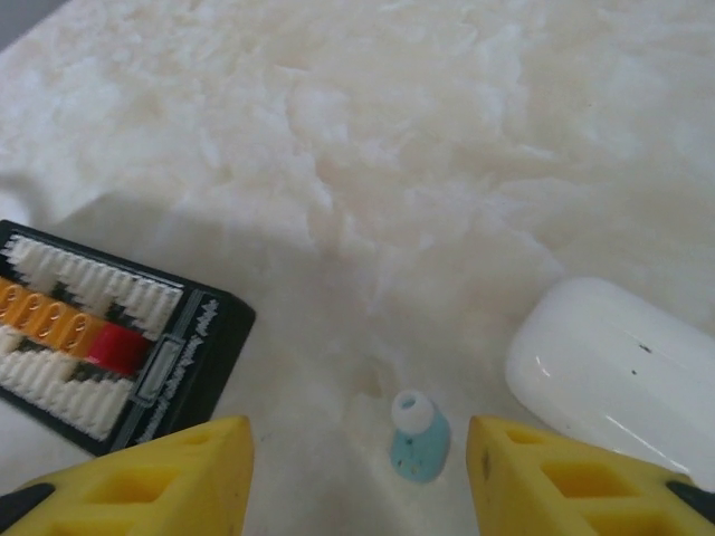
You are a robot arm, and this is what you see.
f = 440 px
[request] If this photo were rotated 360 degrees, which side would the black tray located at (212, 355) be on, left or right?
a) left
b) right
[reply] a
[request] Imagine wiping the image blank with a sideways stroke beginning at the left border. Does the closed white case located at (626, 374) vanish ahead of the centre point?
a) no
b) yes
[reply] a
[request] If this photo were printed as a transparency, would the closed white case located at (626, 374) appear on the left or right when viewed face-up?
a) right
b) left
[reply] a
